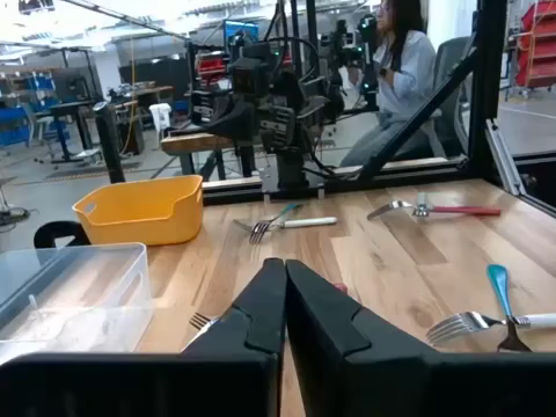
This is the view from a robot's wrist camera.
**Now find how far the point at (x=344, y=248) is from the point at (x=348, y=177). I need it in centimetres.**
26 centimetres

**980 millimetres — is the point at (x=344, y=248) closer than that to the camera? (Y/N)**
Y

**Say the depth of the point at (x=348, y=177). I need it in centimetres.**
77 centimetres

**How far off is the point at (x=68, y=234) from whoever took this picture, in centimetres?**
62 centimetres

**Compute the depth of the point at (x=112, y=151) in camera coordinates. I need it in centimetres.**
344 centimetres

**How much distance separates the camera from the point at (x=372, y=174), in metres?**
0.75 metres

